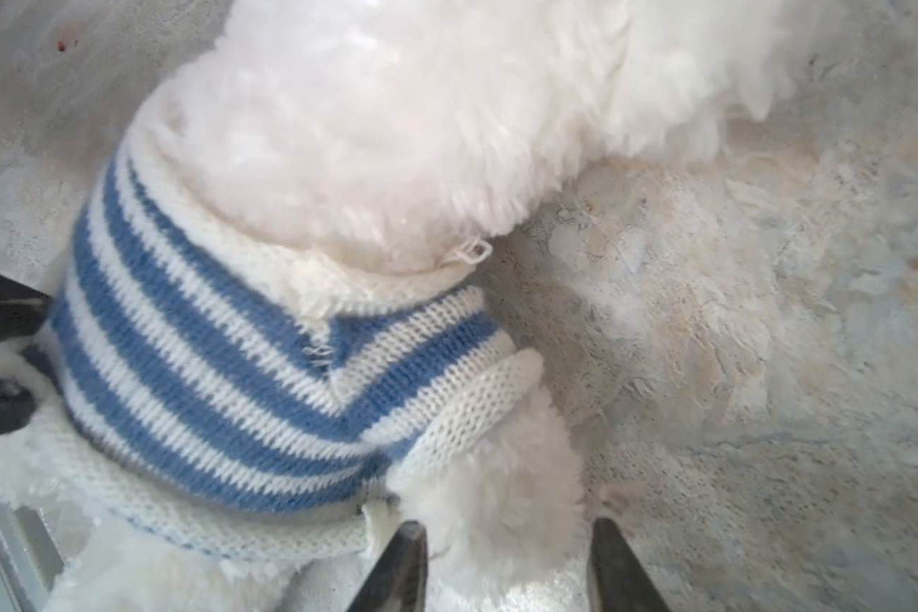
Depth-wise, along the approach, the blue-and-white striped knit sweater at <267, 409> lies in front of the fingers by 21 mm.
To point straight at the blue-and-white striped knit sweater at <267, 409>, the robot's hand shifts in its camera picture up.
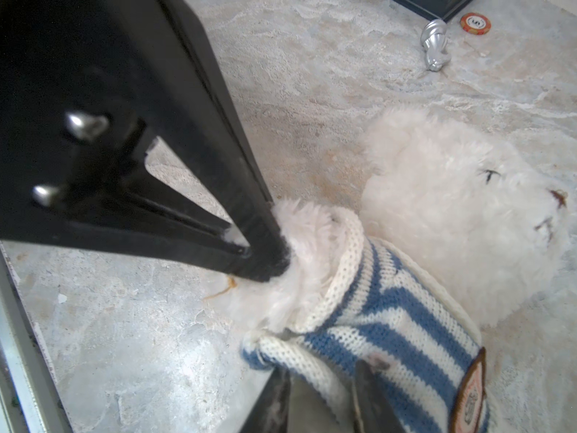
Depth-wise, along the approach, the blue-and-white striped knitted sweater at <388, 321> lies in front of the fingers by 7 mm.
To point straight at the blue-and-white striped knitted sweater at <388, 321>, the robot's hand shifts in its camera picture up.
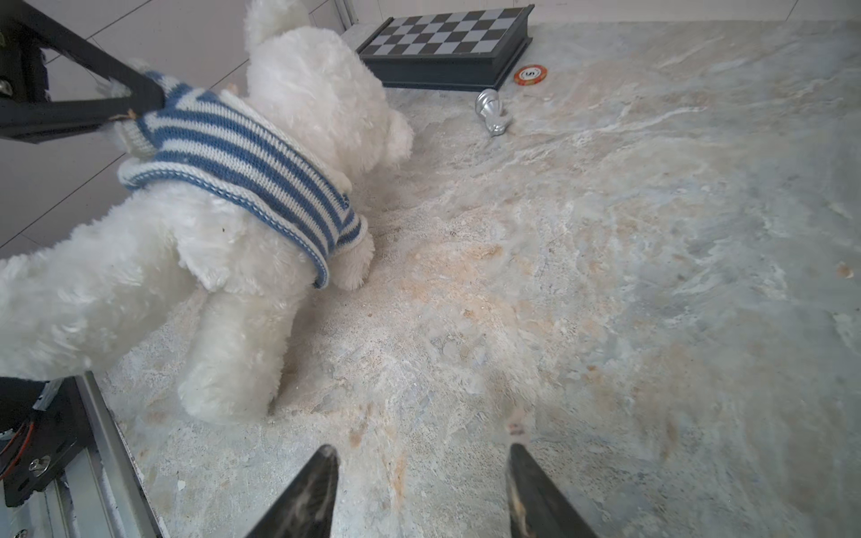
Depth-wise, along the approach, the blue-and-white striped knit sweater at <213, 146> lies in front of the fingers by 138 mm.
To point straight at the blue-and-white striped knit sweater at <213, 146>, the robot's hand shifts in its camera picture up.
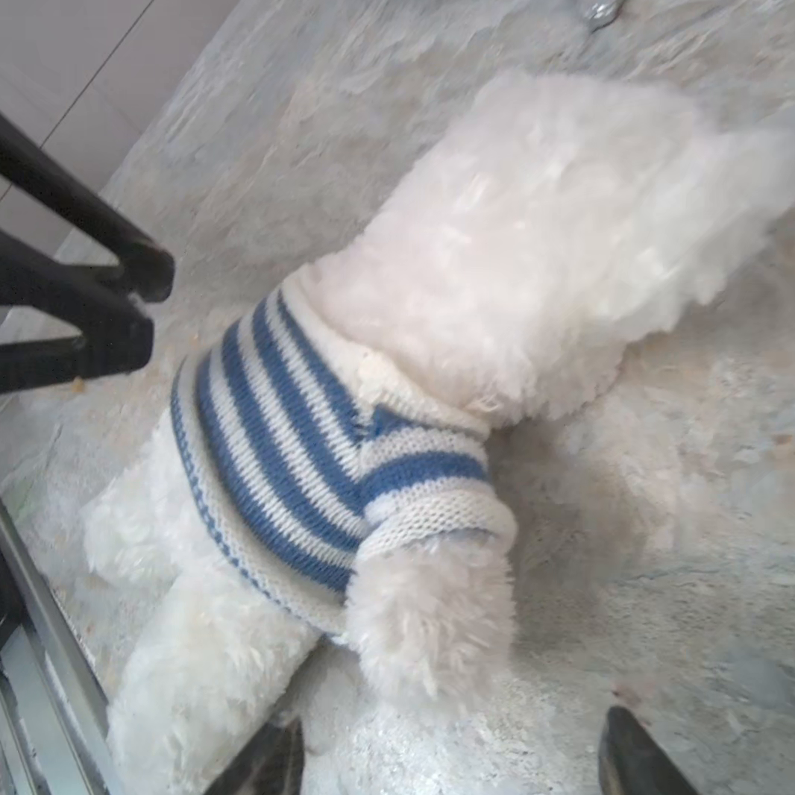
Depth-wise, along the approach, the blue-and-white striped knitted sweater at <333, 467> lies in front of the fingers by 71 mm.
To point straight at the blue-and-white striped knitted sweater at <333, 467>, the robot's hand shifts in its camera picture up.
